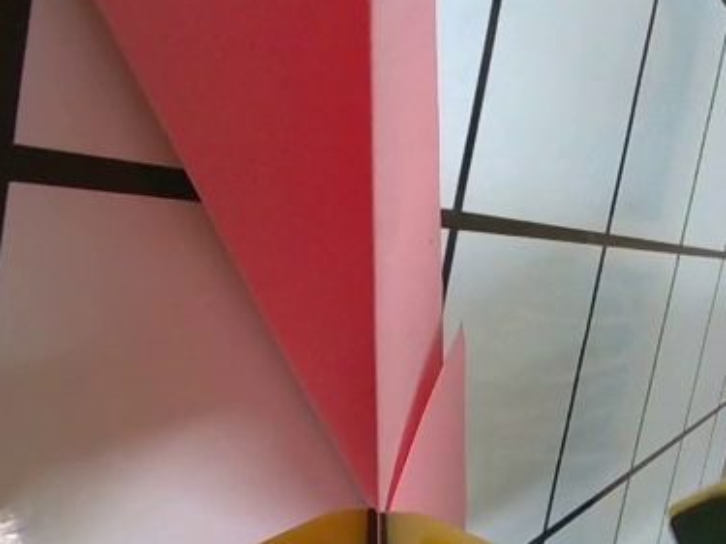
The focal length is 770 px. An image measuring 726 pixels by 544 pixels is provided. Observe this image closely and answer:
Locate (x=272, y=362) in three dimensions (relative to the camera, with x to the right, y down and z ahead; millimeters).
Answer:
(-14, 14, 122)

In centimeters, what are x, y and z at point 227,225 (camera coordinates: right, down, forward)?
(-1.8, -0.6, 10.1)

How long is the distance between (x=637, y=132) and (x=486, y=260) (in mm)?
101

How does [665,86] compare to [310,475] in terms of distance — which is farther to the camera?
[665,86]

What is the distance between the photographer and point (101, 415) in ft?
0.32

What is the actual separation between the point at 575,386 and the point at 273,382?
0.15 m

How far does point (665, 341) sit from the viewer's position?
337mm

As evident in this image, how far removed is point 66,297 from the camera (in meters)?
0.09

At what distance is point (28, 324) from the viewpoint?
0.09 m

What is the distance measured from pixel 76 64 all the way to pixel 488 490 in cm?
16.1

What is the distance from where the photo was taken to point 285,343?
4.60 inches

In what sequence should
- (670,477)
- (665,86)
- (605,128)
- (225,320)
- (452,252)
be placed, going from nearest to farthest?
(225,320)
(452,252)
(605,128)
(665,86)
(670,477)

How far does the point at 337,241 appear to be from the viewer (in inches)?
4.48

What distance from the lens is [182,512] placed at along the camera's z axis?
11.2 cm

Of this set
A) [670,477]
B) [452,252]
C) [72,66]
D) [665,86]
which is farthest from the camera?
[670,477]

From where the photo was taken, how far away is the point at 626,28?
0.22 metres

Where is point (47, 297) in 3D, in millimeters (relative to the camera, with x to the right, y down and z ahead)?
(-36, 3, 87)

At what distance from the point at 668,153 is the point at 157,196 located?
0.23m

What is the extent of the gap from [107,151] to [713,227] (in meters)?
0.35

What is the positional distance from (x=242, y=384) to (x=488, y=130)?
8.0 centimetres

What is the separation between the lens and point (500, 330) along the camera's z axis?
0.623 ft

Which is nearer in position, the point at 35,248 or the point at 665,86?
the point at 35,248

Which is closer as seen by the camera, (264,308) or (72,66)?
(72,66)
